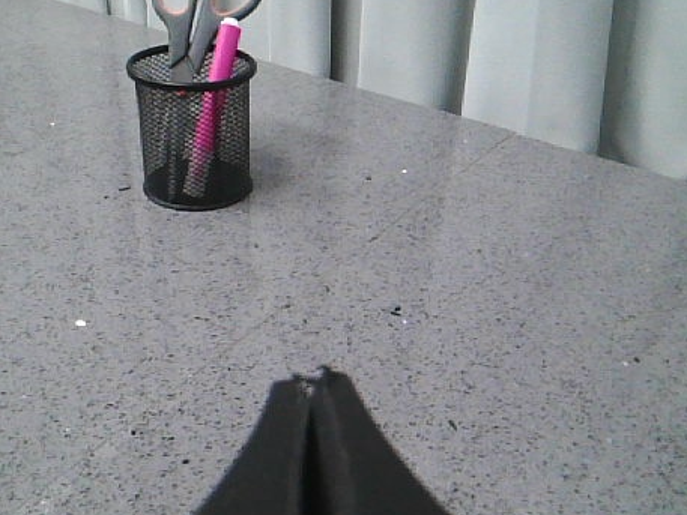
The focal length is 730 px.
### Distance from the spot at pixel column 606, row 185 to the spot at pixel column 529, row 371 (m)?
approx. 0.251 meters

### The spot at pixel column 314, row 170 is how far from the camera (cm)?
approx. 59.5 centimeters

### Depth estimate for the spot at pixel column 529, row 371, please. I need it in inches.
approx. 15.9 inches

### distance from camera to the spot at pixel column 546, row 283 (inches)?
approx. 18.7 inches

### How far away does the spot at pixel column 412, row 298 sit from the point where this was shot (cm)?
approx. 45.4 centimeters

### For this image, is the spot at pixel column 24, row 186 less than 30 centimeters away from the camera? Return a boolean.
false

